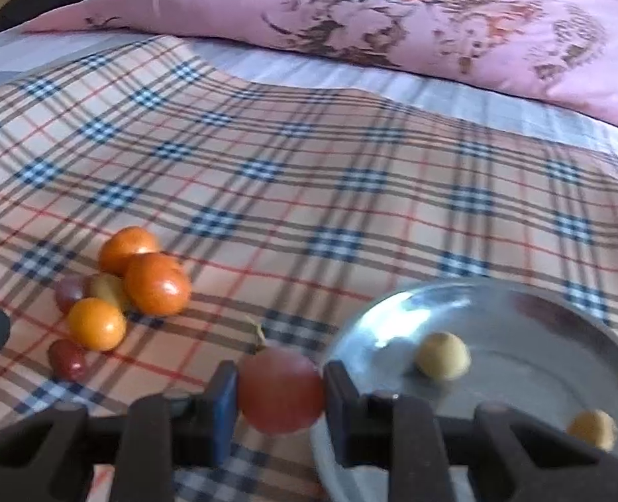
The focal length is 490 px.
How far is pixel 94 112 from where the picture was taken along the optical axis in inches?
20.79

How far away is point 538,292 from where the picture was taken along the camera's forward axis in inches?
11.85

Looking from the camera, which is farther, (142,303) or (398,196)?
(398,196)

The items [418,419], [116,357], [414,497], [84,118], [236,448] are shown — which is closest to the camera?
[414,497]

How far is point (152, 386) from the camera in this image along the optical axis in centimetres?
26.6

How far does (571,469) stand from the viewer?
0.062 metres

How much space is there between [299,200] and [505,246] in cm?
17.9

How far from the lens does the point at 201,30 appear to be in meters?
0.830

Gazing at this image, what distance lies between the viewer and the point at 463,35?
2.380 feet

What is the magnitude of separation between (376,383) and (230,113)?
1.411ft

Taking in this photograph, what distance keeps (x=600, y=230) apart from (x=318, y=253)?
26.7 centimetres

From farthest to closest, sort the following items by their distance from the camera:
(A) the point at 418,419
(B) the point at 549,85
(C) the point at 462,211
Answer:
1. (B) the point at 549,85
2. (C) the point at 462,211
3. (A) the point at 418,419

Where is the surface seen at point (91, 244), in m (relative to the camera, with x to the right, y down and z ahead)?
(-0.171, -0.006, 0.366)

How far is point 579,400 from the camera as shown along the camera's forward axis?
10.37 inches

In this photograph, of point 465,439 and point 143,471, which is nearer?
point 143,471

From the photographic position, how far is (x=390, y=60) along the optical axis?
76.7 cm

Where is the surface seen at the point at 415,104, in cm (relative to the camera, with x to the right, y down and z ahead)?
(15.1, -20.5, 66.4)

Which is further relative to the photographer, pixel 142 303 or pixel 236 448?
pixel 142 303

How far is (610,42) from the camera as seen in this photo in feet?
2.367

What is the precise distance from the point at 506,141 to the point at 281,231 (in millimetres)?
306

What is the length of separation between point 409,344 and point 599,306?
0.169m

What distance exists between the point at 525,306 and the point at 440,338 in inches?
2.91

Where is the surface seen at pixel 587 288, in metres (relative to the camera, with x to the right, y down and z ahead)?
(0.219, 0.028, 0.344)
